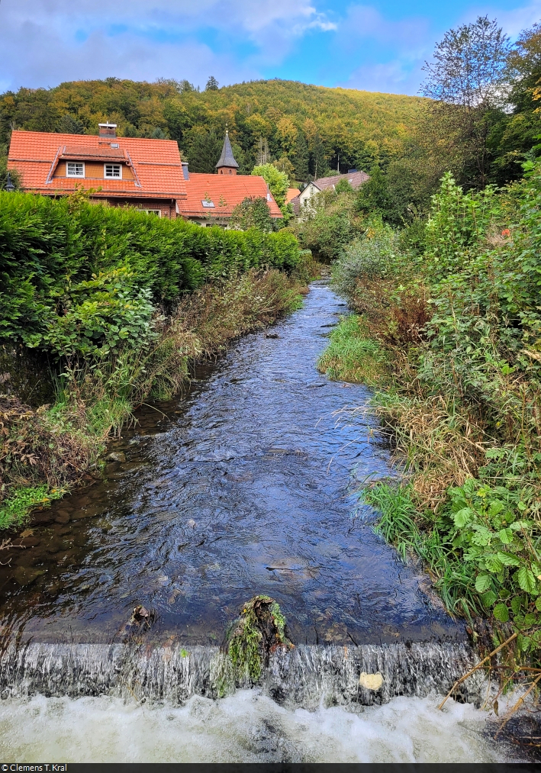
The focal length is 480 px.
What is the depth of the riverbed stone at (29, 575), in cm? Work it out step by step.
Edge pixels: (15, 569), (43, 573)
True size ≈ 23.9 cm
Size in the image = sqrt((43 - 15)^2 + (573 - 569)^2) = 28 px
Distance = focal length * true size / size in the image = 480 * 23.9 / 28 = 409.7 cm
